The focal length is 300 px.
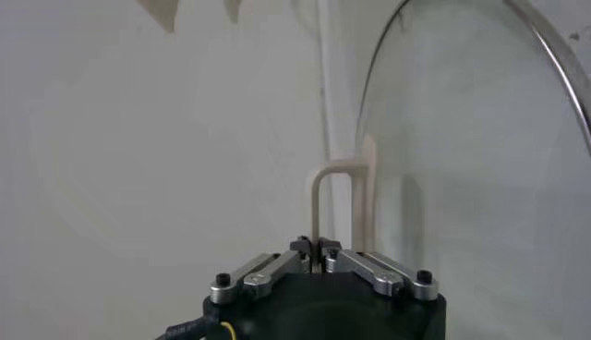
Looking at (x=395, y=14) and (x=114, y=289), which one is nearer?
(x=395, y=14)

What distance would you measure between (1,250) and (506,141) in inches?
29.30

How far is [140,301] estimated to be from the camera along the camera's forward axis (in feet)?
1.807

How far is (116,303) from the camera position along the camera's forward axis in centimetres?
54.7

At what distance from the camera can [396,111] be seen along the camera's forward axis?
246 millimetres

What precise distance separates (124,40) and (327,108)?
37.5 centimetres

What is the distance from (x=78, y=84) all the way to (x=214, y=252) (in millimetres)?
378

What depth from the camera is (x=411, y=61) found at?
8.44 inches

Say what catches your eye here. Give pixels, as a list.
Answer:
- handle (336,169)

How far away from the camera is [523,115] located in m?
0.125

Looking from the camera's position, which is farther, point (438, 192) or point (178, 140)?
point (178, 140)

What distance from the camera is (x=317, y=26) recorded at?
549 mm

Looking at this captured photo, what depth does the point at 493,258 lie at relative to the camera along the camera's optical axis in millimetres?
150

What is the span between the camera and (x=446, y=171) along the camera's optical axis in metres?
0.184

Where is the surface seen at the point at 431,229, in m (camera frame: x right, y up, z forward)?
(0.092, -0.039, 0.209)

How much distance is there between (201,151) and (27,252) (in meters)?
0.353

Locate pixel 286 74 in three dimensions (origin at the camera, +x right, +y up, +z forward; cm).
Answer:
(-2.1, 18.0, 55.4)

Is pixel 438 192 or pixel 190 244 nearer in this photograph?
pixel 438 192
